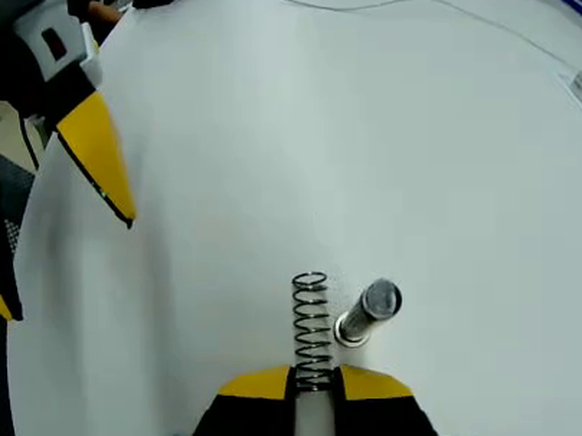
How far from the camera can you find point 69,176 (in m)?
0.18

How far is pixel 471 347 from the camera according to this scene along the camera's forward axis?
4.67 inches

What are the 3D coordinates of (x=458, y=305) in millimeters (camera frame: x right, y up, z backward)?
(82, -43, -130)

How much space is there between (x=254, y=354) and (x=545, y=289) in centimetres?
16.5

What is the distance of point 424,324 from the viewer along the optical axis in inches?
4.99

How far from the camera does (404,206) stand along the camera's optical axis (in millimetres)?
158

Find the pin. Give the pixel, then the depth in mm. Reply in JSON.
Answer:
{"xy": [368, 314], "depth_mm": 76}

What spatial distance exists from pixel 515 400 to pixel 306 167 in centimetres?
17.4

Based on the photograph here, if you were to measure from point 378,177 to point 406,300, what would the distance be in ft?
0.23

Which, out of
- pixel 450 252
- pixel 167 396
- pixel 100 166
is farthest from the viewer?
pixel 450 252

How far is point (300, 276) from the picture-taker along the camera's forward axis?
0.14 m

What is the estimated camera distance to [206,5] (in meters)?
0.32

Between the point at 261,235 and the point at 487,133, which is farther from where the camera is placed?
the point at 487,133

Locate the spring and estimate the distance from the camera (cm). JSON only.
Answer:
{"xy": [309, 323], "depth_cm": 13.0}

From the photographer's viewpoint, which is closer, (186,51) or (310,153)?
(310,153)

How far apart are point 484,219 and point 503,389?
98 millimetres

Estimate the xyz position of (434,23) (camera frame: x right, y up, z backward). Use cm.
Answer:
(16.7, 23.8, -28.3)

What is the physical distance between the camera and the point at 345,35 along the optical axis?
255 mm

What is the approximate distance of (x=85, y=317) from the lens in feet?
0.43
